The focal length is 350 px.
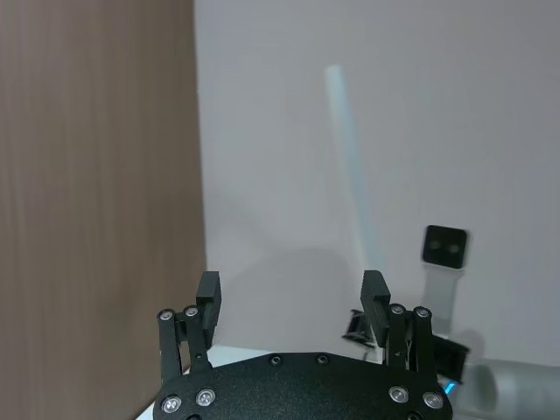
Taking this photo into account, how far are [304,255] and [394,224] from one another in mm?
203

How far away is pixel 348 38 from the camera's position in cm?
68.6

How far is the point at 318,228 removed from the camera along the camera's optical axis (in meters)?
0.75

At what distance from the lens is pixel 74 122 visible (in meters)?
0.48

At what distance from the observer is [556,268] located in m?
0.62

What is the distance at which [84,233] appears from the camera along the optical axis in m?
0.49

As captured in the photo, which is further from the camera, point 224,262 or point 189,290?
point 224,262

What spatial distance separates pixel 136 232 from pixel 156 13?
0.42 metres

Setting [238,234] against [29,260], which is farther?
[238,234]

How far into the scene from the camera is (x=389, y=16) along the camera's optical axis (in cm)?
65.8

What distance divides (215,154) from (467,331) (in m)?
0.65

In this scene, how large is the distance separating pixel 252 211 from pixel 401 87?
0.40 meters

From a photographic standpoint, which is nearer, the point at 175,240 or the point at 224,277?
the point at 175,240

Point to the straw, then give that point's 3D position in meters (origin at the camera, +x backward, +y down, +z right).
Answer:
(350, 184), at (-0.722, -0.057, 0.149)

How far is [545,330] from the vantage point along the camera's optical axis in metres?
0.63

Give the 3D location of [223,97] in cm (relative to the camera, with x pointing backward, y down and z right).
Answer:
(-78.0, -25.9, -12.6)

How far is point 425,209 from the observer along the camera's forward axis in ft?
2.23

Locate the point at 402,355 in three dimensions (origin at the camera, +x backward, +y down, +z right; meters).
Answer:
(-0.144, 0.061, 0.052)
